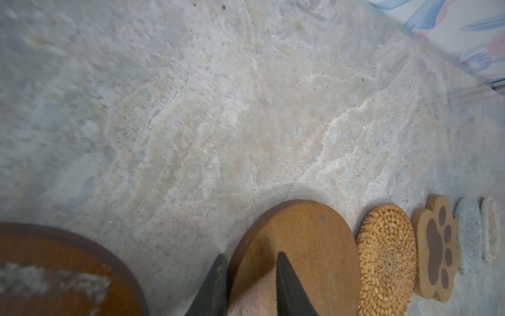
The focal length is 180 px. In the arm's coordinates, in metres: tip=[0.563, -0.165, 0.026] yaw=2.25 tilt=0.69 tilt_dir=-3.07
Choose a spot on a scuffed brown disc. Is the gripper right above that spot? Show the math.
Scuffed brown disc: pixel (302, 228)
Where the gripper would land: (247, 265)
Offset right in the picture ≈ 0.038 m
Offset up in the picture ≈ 0.013 m
Picture right, in the arm's axes = (cos(yaw), sin(yaw)) = (cos(2.25), sin(2.25)) = (-0.628, 0.778)
Picture up, in the arm's axes = (-sin(yaw), cos(yaw)) = (-0.778, -0.628)
Move = offset right × picture right + offset up × picture up = 0.038 × (-0.628, 0.778) + 0.013 × (-0.778, -0.628) = (-0.034, 0.021) m
Target = tip + move = (0.563, -0.165) + (-0.034, 0.021) = (0.529, -0.144) m
Length of the move = √((-0.034)² + 0.021²) = 0.040 m
Lined up (within 0.02 m)? 0.040 ≥ 0.02, so no
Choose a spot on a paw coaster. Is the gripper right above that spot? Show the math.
Paw coaster: pixel (435, 224)
Where the gripper would land: (247, 265)
Offset right in the picture ≈ 0.253 m
Offset up in the picture ≈ -0.009 m (measured parallel to the ground, though from here the point appears above the landing spot)
Picture right, in the arm's axes = (cos(yaw), sin(yaw)) = (cos(2.25), sin(2.25)) = (-0.628, 0.778)
Picture up, in the arm's axes = (-sin(yaw), cos(yaw)) = (-0.778, -0.628)
Move = offset right × picture right + offset up × picture up = 0.253 × (-0.628, 0.778) + (-0.009) × (-0.778, -0.628) = (-0.152, 0.202) m
Target = tip + move = (0.563, -0.165) + (-0.152, 0.202) = (0.411, 0.037) m
Length of the move = √((-0.152)² + 0.202²) = 0.253 m
Lined up (within 0.02 m)? 0.253 ≥ 0.02, so no
